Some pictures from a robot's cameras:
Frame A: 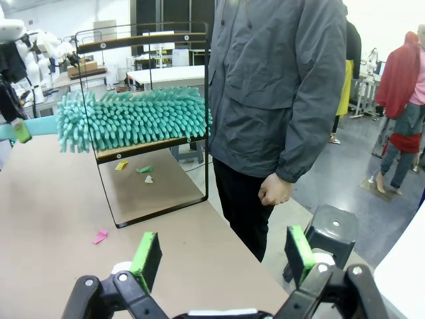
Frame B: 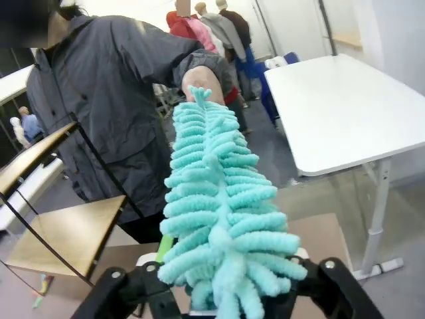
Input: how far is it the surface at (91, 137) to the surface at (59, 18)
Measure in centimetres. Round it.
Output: 35
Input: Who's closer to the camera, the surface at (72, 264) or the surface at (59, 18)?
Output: surface at (72, 264)
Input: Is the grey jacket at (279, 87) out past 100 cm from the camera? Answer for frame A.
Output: No
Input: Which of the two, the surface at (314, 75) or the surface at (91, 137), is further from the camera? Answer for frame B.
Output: surface at (314, 75)
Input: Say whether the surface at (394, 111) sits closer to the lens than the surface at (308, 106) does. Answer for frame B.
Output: Yes
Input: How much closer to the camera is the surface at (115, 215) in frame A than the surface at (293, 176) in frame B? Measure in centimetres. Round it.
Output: 131
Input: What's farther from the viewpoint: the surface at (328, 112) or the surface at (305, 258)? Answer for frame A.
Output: surface at (328, 112)
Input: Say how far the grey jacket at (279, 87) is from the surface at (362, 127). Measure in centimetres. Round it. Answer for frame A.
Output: 367
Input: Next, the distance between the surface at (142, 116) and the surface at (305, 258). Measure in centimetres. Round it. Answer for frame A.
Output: 37
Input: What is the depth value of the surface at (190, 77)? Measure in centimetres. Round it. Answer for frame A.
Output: 189
